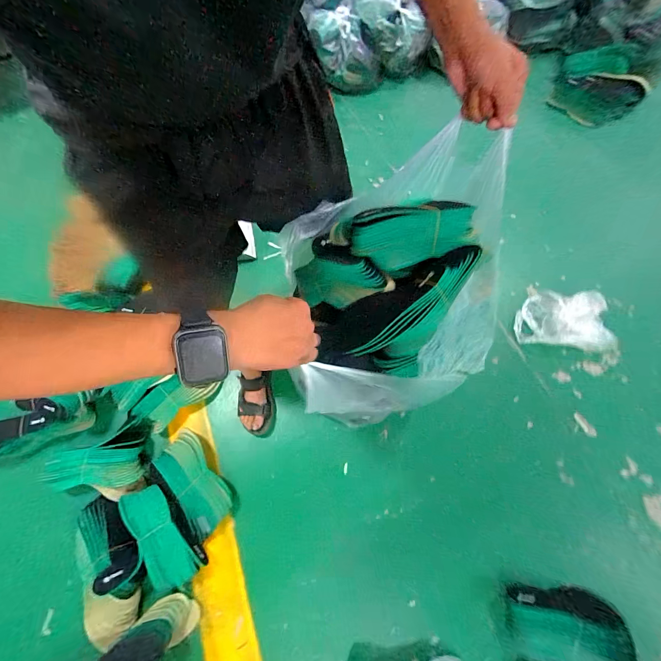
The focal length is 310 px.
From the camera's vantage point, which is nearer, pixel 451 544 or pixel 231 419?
pixel 451 544

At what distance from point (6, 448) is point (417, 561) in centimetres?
124.5

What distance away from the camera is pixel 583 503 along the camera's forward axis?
83.2 centimetres

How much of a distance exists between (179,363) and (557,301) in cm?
123.1

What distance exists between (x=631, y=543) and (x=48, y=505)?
171.1 cm

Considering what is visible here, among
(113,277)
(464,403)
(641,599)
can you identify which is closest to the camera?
(113,277)

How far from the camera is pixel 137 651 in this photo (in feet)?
2.493

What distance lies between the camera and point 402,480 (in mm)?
913

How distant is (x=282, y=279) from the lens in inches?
47.55

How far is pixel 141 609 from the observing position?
791mm

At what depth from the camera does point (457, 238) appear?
2.028ft

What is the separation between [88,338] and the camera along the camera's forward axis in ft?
0.693

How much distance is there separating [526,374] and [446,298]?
25.15 inches

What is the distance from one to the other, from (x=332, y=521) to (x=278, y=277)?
0.857 meters

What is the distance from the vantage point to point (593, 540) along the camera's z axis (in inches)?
31.93

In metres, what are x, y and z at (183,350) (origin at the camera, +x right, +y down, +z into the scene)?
(-0.113, 0.015, 0.235)

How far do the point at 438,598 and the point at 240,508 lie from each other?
570 mm

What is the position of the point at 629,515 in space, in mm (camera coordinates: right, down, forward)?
(732, 452, 753)

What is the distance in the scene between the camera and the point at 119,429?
98.0cm

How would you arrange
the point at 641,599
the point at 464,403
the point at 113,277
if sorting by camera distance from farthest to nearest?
the point at 464,403, the point at 641,599, the point at 113,277

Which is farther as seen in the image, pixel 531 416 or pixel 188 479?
pixel 531 416

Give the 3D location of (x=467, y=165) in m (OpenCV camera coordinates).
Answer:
(0.239, -0.289, 0.537)
